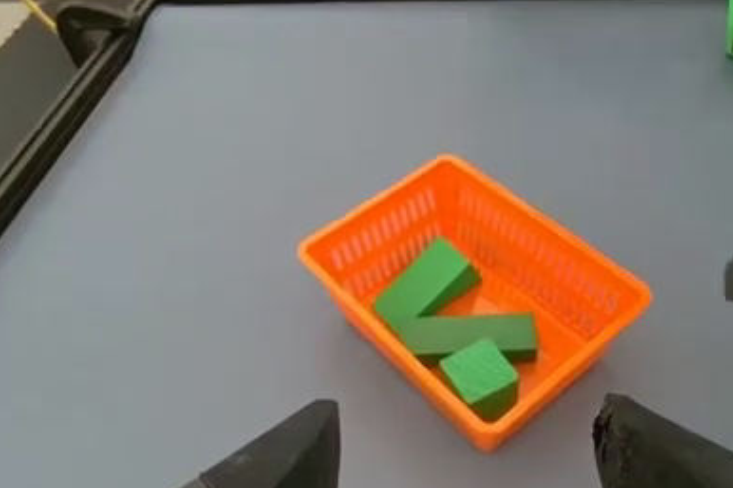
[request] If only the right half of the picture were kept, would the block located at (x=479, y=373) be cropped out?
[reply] no
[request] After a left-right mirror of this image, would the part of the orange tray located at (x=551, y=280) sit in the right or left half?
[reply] left
